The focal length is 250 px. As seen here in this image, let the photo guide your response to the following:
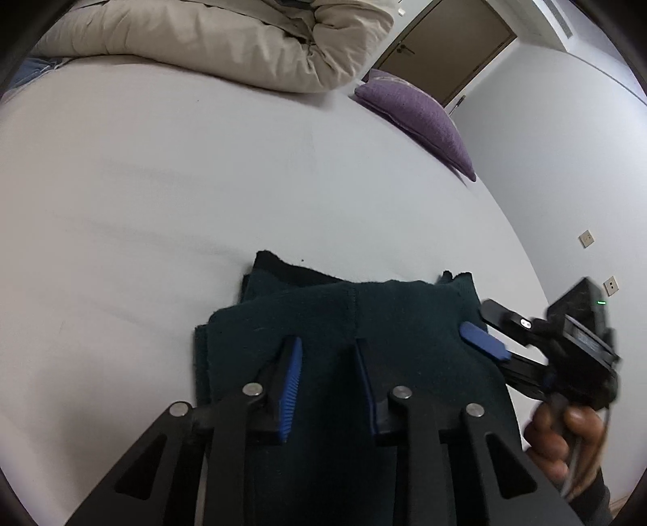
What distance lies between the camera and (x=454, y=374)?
148 mm

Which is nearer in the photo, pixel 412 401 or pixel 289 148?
pixel 412 401

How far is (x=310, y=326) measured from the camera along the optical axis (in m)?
0.130

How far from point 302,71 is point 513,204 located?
1.772 metres

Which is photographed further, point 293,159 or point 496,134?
point 496,134

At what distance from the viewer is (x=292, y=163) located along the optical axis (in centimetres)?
22.7

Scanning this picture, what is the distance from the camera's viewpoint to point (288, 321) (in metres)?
0.127

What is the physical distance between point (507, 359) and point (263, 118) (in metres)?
0.360

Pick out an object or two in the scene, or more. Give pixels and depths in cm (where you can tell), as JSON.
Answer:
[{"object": "dark green garment", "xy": [407, 317], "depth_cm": 16.1}, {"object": "rolled cream duvet", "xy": [227, 41]}, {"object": "purple pillow", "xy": [421, 117], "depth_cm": 53.6}, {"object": "white bed", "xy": [162, 194], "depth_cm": 13.8}]

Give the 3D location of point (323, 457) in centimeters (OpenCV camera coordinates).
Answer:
(-0.1, 8.6, 9.9)

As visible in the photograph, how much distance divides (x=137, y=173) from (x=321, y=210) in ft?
0.515

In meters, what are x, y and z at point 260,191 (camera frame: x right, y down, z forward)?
(-0.051, -0.069, 0.185)

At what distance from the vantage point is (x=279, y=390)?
0.262 ft

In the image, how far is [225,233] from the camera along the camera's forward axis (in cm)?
15.1

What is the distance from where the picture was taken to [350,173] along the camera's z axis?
0.276 m

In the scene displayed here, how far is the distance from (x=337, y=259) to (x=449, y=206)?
0.344 m

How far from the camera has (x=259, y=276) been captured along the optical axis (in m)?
0.140
